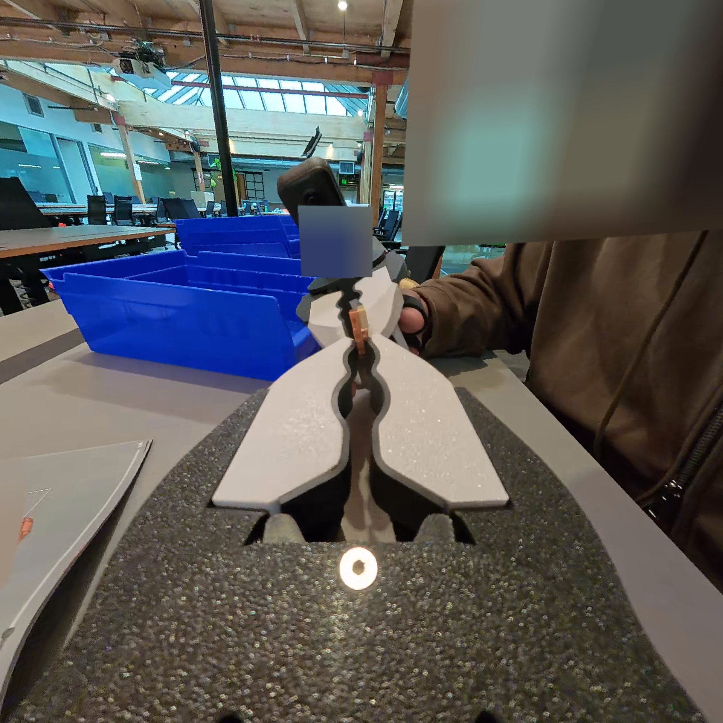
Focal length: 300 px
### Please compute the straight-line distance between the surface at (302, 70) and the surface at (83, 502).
Approx. 21.0 ft

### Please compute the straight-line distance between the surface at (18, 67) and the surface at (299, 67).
Approx. 14.4 ft

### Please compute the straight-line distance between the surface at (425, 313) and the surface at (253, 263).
Approx. 1.1 ft

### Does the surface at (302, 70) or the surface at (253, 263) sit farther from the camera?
The surface at (302, 70)

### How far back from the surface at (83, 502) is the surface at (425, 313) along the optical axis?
Approx. 0.3 ft

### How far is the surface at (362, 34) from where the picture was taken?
Approx. 14.2 ft

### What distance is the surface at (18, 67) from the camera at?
Approx. 15.5 ft

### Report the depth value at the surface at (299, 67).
Approx. 15.2 ft

